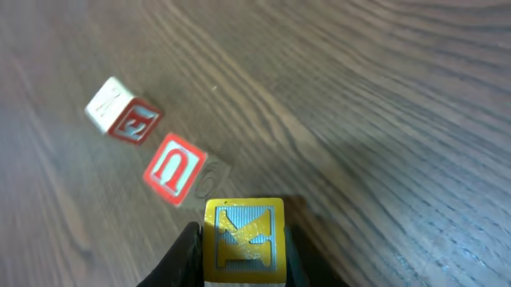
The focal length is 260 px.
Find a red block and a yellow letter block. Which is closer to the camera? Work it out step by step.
Red block: at (172, 169), depth ≈ 13.2 cm
Yellow letter block: at (244, 241), depth ≈ 9.0 cm
Comparison: 9.0 < 13.2
Closer to the camera: yellow letter block
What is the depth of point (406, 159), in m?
0.12
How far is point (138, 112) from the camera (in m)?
0.17
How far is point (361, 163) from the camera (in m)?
0.13
